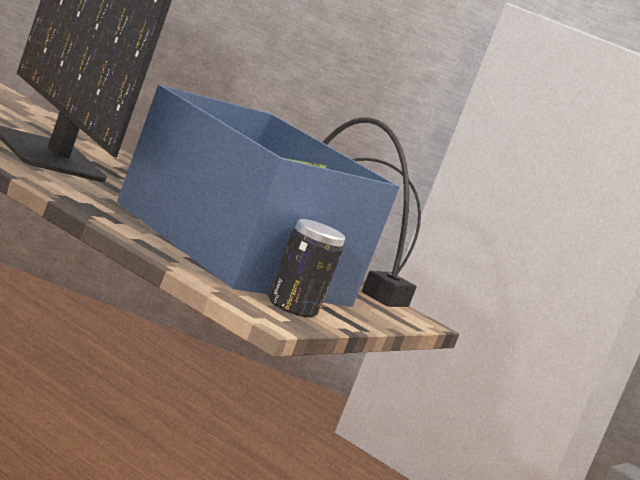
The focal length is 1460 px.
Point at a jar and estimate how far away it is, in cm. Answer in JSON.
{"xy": [306, 268], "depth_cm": 224.7}
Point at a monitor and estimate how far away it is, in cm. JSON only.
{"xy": [86, 76], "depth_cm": 262.1}
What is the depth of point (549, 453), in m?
4.078
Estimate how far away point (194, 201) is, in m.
2.386
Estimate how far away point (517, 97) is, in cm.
417.7
